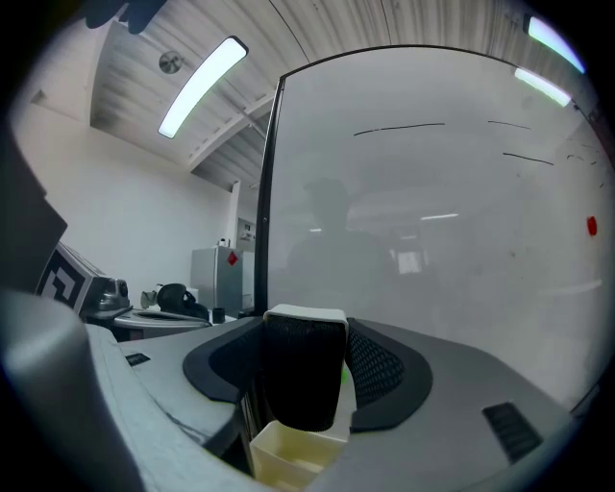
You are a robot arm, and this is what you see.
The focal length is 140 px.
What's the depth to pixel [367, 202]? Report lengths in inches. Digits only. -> 5.4
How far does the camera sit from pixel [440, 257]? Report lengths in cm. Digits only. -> 10.2
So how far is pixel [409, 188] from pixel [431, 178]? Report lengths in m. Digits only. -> 0.029
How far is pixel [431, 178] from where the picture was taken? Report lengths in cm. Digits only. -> 11.3
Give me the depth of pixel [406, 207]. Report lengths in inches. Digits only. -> 4.7
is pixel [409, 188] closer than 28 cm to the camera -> yes
